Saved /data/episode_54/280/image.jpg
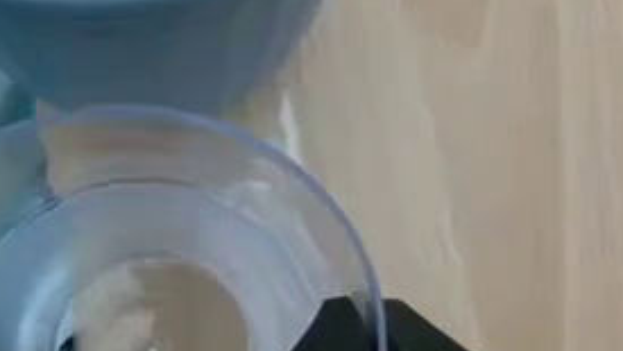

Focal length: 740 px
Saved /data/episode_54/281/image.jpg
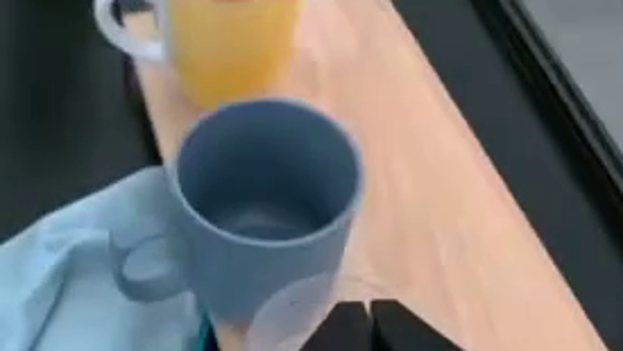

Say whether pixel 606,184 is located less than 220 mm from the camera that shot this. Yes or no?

no

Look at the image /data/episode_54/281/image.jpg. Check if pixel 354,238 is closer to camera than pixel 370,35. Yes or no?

yes

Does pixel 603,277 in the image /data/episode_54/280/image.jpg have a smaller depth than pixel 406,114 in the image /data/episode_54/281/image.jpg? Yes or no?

yes

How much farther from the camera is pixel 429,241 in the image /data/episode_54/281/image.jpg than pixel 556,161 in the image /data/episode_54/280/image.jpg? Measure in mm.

243 mm

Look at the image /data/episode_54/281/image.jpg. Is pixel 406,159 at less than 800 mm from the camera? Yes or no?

yes

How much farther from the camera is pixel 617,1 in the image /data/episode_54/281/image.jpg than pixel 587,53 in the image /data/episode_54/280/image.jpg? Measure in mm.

1953 mm

